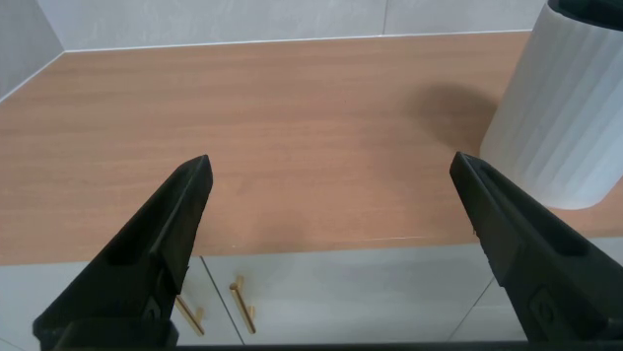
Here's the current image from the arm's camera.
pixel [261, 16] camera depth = 760 millimetres.
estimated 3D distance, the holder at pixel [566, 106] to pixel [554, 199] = 119 millimetres.
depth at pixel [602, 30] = 272 millimetres.
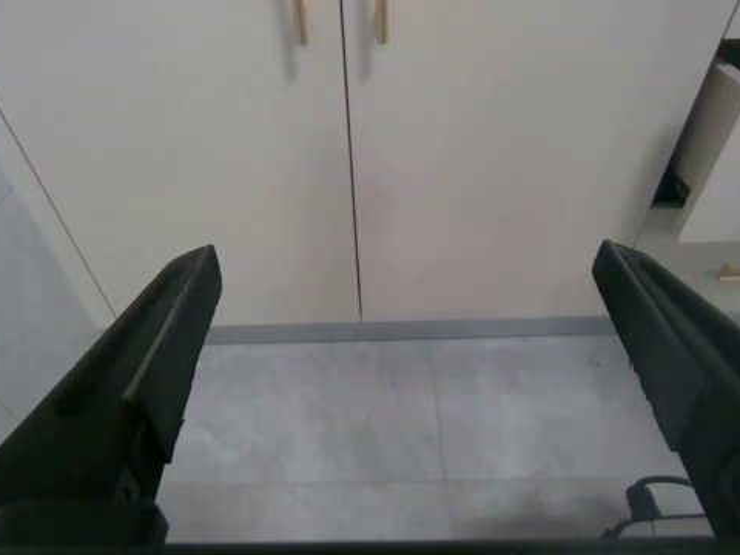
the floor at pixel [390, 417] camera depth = 892 millimetres.
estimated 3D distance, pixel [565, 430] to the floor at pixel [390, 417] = 305 millimetres.
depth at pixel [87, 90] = 580 millimetres.
